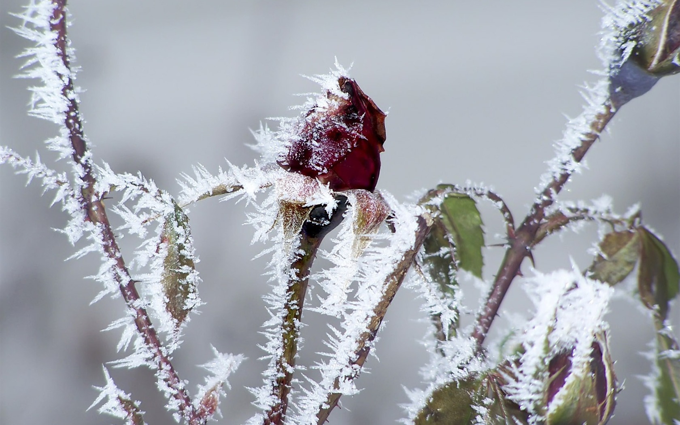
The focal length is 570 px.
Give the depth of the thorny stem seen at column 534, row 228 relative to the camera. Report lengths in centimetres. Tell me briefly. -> Around 17.4 cm.
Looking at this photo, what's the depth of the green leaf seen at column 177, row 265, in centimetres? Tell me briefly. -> About 14.0 cm from the camera.
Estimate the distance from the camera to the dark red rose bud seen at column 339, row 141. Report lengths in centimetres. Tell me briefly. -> Approximately 14.3 cm.
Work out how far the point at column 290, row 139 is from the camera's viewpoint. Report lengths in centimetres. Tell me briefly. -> I'd say 14.6 cm.
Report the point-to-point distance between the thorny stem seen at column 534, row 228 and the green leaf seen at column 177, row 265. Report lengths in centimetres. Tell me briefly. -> Straight line: 10.5 cm.
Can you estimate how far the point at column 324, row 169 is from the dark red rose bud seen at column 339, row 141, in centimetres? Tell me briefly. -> roughly 0.9 cm
